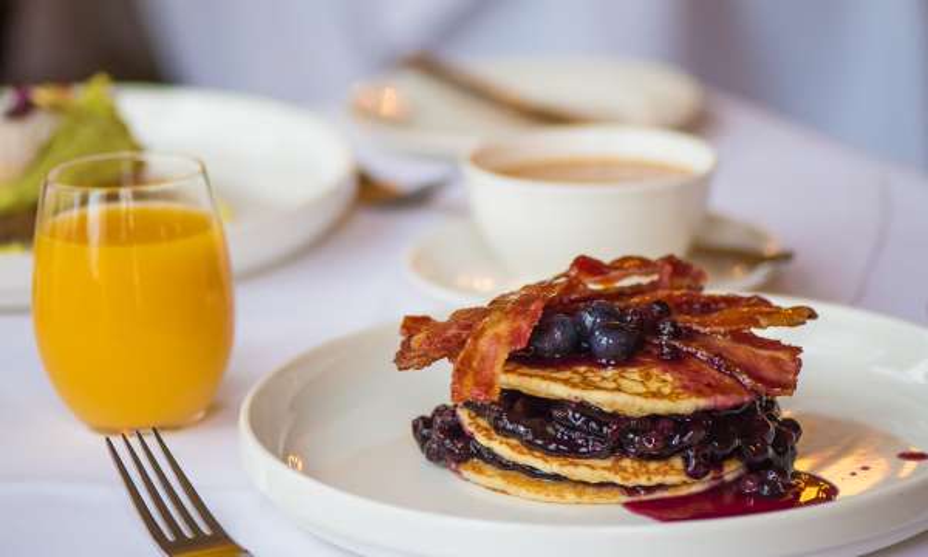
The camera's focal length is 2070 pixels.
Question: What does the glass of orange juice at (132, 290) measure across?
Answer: 7.1 cm

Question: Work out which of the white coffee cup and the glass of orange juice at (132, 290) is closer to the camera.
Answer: the glass of orange juice

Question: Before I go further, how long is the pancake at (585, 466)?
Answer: 8.7 cm

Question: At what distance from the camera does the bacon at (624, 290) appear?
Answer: 71.2 cm

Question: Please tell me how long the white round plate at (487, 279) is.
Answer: 16.7 cm

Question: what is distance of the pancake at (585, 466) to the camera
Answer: 64.6 cm

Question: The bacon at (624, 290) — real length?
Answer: 13.6 cm

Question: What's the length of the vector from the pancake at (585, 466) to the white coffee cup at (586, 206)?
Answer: 23.7 cm

